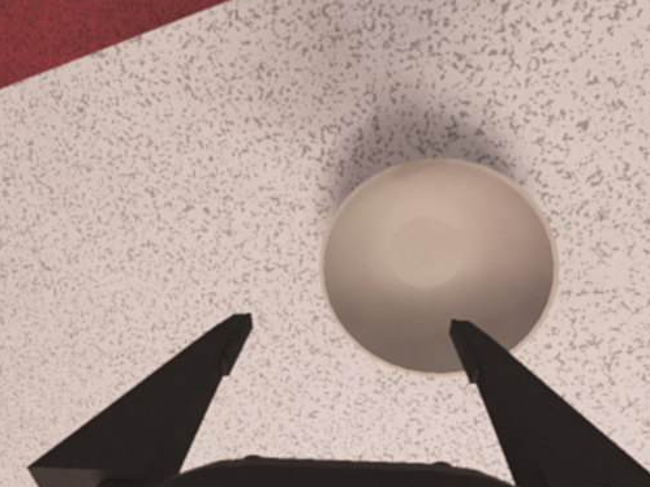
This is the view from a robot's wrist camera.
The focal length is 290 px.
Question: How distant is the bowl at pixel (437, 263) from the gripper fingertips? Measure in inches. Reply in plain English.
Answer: The gap is 5.6 inches.

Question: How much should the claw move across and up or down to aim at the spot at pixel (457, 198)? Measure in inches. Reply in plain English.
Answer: Correction is 3.1 inches right and 0.9 inches up.

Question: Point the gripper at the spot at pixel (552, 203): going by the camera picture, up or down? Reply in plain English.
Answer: Up, in its own frame.

